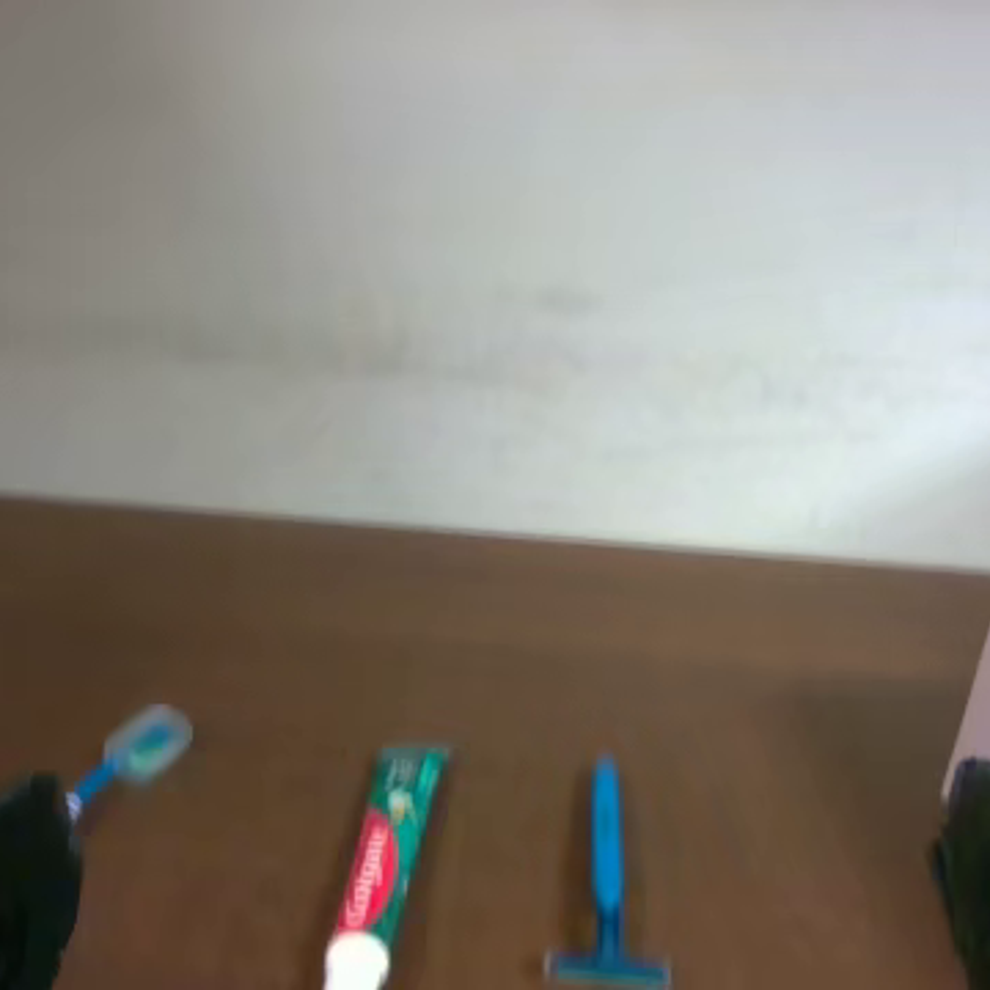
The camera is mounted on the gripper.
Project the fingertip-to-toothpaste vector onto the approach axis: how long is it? Looks like 22.7 cm.
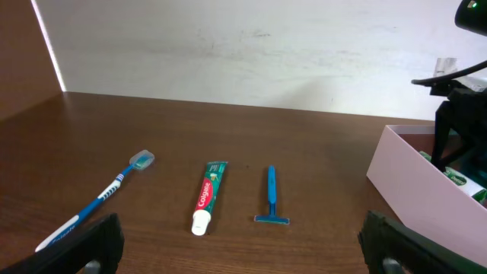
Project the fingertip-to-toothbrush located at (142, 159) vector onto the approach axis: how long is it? Looks like 26.5 cm.
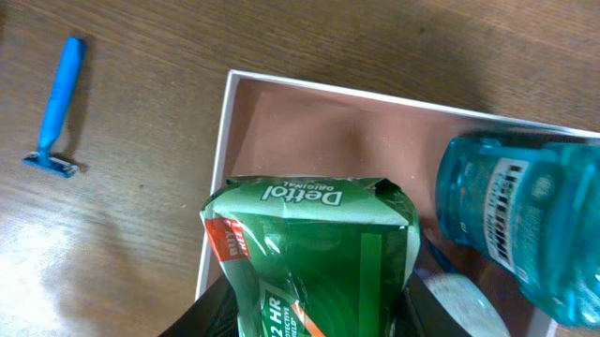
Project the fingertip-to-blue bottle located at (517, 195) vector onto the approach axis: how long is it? Looks like 5.5 cm.
